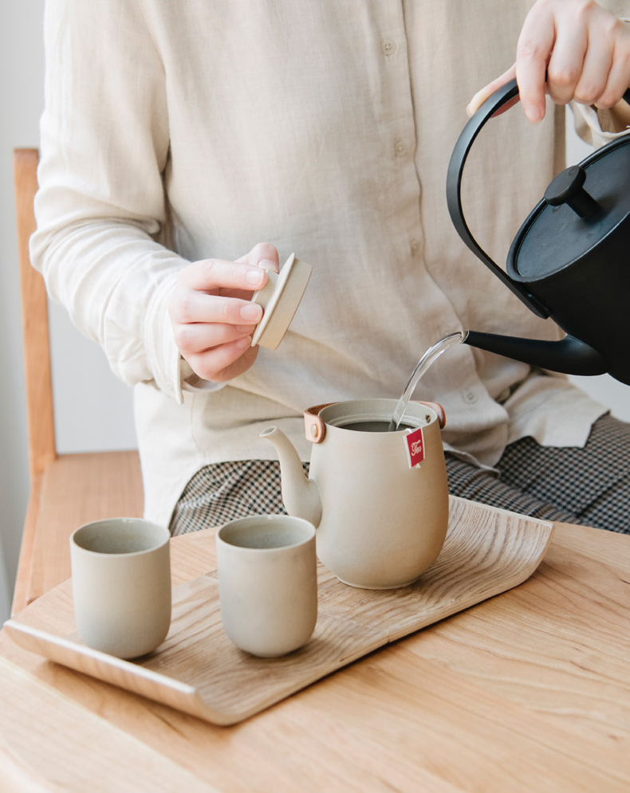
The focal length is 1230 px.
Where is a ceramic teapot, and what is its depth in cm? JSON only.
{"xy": [371, 488], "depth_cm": 87.4}
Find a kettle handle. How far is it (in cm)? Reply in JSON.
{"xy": [456, 189], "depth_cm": 89.5}
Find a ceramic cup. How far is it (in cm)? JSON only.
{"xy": [121, 585], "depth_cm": 78.2}
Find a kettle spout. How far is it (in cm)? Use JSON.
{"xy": [543, 353], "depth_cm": 92.2}
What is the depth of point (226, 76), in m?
1.127
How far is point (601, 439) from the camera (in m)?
1.221
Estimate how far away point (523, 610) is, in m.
0.899
